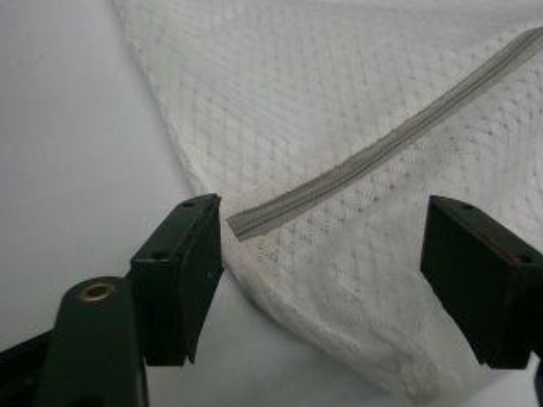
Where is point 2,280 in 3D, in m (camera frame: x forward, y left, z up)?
(0.124, 0.088, -0.025)

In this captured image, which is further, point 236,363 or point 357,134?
point 357,134

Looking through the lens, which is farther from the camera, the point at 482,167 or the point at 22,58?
the point at 22,58

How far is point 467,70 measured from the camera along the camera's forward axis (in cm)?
16.5

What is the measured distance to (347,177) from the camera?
0.133 metres

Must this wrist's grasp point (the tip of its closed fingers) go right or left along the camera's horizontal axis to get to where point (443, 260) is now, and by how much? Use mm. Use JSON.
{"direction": "right", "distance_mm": 25}

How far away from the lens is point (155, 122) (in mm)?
161

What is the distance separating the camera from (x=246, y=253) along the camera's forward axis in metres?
0.108

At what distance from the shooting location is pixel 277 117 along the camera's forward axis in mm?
163

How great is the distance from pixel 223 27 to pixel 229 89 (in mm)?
47

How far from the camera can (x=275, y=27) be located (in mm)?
196

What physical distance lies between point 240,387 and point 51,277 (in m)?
0.072

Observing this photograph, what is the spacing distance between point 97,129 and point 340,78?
0.367 feet

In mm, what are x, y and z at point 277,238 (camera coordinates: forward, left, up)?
(115, -2, -11)

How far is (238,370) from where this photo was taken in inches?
4.37

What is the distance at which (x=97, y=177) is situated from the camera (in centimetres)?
14.6

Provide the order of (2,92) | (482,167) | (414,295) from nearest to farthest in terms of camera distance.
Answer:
(414,295) → (482,167) → (2,92)

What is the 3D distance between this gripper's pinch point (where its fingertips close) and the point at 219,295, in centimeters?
3.7

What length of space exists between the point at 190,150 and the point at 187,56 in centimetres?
5.9

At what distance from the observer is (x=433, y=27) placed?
0.664ft

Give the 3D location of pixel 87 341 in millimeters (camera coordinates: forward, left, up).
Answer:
(55, 27, -21)

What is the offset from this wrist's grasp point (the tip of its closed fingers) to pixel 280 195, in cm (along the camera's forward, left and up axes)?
(1.4, 1.1, 1.0)

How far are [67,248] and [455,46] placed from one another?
0.200m

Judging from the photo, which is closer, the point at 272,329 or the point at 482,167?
the point at 272,329

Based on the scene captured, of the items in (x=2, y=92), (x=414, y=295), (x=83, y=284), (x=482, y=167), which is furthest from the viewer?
(x=2, y=92)

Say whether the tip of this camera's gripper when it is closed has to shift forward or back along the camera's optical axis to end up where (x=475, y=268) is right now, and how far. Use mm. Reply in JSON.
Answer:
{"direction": "back", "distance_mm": 40}

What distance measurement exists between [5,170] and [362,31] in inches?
7.13
